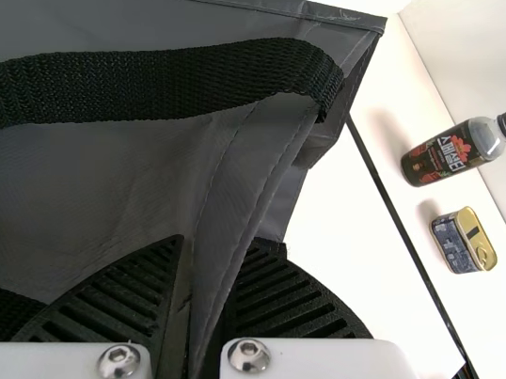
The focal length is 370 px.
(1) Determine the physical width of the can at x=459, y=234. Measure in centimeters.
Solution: approx. 7.0 centimeters
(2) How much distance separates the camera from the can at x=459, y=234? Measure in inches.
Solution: approx. 21.6 inches
